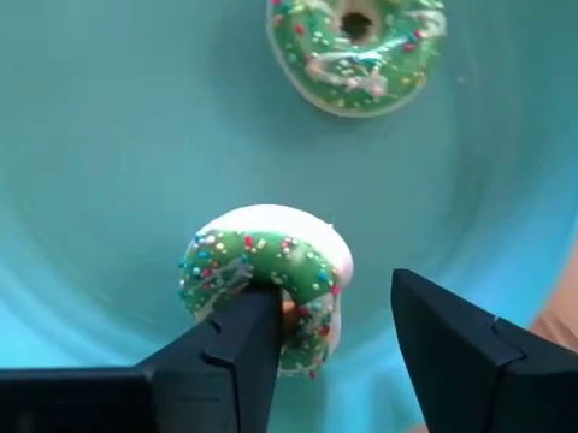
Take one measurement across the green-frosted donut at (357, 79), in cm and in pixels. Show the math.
Actual size ≈ 4.2 cm
Edges: (277, 58), (436, 58)
Size in pixels = 436 - 277 = 159 px
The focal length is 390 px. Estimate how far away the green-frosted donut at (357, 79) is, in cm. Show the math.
Depth = focal length · actual size / size in pixels = 390 · 4.2 / 159 = 10.3 cm
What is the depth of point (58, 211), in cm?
11.2
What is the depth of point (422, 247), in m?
0.120
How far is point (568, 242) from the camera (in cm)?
9.8
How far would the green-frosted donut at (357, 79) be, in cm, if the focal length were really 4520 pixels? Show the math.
Depth = focal length · actual size / size in pixels = 4520 · 4.2 / 159 = 119.4 cm
